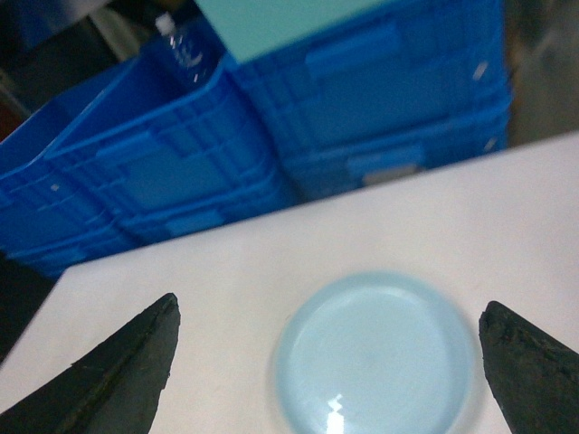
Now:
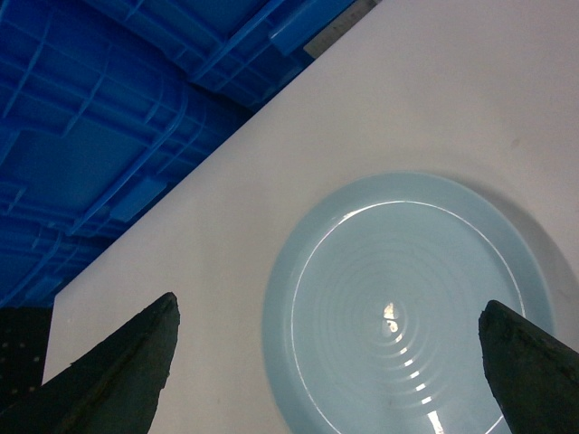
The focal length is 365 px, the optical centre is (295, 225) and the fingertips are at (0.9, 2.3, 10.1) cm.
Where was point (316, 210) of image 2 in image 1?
[341, 281]
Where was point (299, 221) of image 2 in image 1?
[326, 284]
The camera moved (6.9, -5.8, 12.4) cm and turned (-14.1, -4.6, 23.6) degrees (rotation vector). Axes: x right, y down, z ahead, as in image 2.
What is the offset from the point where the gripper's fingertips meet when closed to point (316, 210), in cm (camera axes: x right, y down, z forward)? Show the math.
In image 1: (341, 281)
Lens distortion: small
With the camera's turn undone = (341, 281) rotated by (14.1, 4.6, -23.6) degrees = (371, 164)
Shift in x = 371 - 316 = 55 px
Pixels from centre = 371 - 295 = 76 px
Depth = (focal length * move right - pixels from centre * move ahead) / shift = (365 * 6.9 - 76 * 12.4) / 55 = (2518.5 - 942.4) / 55 = 1576.1 / 55 = 28.7 cm
Right of the camera = (x - centre x) * depth / focal length = (316 - 295) * 28.7 / 365 = 1.7 cm
Down from the camera = (y - centre y) * depth / focal length = (210 - 225) * 28.7 / 365 = -1.2 cm
From the fingertips = (right, down, depth) - fingertips = (1.7, -1.2, 28.7) - (0.9, 2.3, 10.1) = (0.8, -3.5, 18.6) cm
Would closing now pinch that exact spot? no
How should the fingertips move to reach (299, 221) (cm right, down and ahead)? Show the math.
In image 1: (326, 284)
Lens distortion: small
With the camera's turn undone = (326, 284) rotated by (14.1, 4.6, -23.6) degrees = (358, 173)
Shift in x = 358 - 299 = 59 px
Pixels from centre = 358 - 295 = 63 px
Depth = (focal length * move right - pixels from centre * move ahead) / shift = (365 * 6.9 - 63 * 12.4) / 59 = (2518.5 - 781.2) / 59 = 1737.3 / 59 = 29.4 cm
Right of the camera = (x - centre x) * depth / focal length = (299 - 295) * 29.4 / 365 = 0.3 cm
Down from the camera = (y - centre y) * depth / focal length = (221 - 225) * 29.4 / 365 = -0.3 cm
From the fingertips = (right, down, depth) - fingertips = (0.3, -0.3, 29.4) - (0.9, 2.3, 10.1) = (-0.6, -2.6, 19.3) cm
Would closing now pinch that exact spot? no
